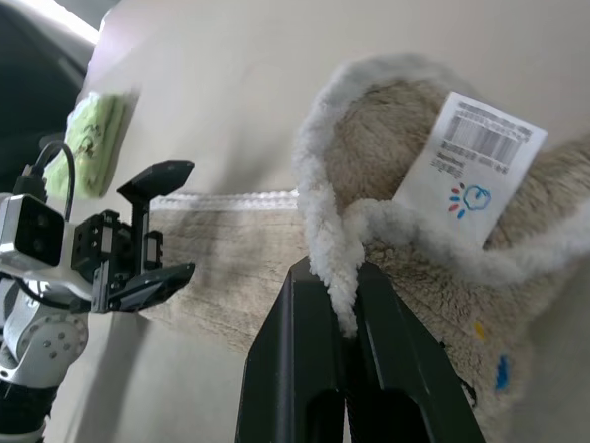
> From the camera's viewpoint, is the spot at (x=403, y=253) closer in than the spot at (x=113, y=332)?
Yes.
> Need depth of the spot at (x=254, y=154) from the camera.
11.9 inches.
> Length of the straight line joining the spot at (x=21, y=263) and the spot at (x=19, y=413)?
5.9 inches.
> As seen in the photo, which lies farther from the camera: the spot at (x=47, y=224) or the spot at (x=80, y=329)?
The spot at (x=80, y=329).
> How far into the scene is the spot at (x=21, y=263), counting from the camera?
9.8 inches.
> Not the pixel distance, the real one: how far is the spot at (x=254, y=154) from the spot at (x=403, y=253)?
8.2 inches.
> Checking: how far is the spot at (x=19, y=413) from my camera right now?
12.3 inches.
